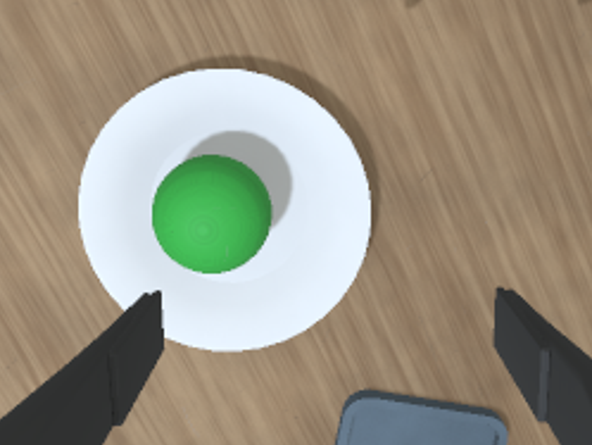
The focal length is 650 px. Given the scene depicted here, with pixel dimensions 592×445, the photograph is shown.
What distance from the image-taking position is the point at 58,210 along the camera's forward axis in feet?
1.346

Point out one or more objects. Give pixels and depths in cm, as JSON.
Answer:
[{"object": "ball", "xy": [212, 215], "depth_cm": 33.7}, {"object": "plate", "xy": [293, 174], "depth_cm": 39.7}]

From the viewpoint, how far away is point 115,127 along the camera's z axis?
1.225 feet

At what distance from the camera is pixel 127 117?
1.222 ft

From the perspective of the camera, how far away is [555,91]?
15.16 inches
